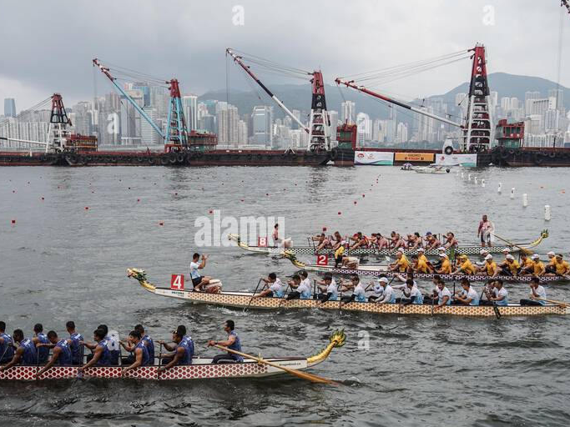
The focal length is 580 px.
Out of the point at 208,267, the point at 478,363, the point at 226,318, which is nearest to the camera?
the point at 478,363

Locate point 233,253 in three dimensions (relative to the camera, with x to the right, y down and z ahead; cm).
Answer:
(-356, 282, 3926)

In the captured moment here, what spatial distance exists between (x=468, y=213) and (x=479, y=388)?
47.9 metres

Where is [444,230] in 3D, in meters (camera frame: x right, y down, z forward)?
(13.52, 1.63, 50.96)

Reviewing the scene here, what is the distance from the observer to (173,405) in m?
16.1

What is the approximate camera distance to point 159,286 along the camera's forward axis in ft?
96.5

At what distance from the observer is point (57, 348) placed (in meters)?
16.7

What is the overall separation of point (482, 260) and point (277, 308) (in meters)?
17.8

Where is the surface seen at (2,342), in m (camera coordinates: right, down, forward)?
(-8.74, 3.99, 17.06)

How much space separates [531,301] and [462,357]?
642 centimetres

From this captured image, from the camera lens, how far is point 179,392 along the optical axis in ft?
55.4

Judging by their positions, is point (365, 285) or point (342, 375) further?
point (365, 285)

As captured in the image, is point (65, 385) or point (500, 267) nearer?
point (65, 385)

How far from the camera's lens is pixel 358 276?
32413mm

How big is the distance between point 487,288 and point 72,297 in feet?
63.1

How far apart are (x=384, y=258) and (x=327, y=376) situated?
62.2 feet

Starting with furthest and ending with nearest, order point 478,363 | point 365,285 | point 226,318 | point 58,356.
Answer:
point 365,285, point 226,318, point 478,363, point 58,356

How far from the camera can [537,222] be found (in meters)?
57.0

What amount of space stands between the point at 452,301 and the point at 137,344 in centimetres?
1389

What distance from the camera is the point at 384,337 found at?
22.5 meters

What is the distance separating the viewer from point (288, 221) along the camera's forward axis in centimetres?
5498

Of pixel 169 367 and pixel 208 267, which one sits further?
pixel 208 267

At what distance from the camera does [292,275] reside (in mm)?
33096
